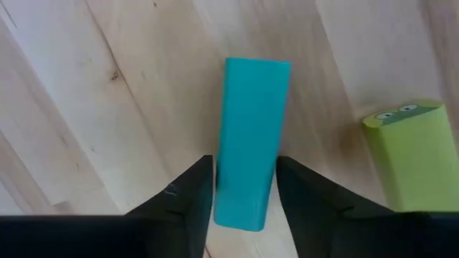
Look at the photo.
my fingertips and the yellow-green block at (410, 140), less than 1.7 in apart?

No.

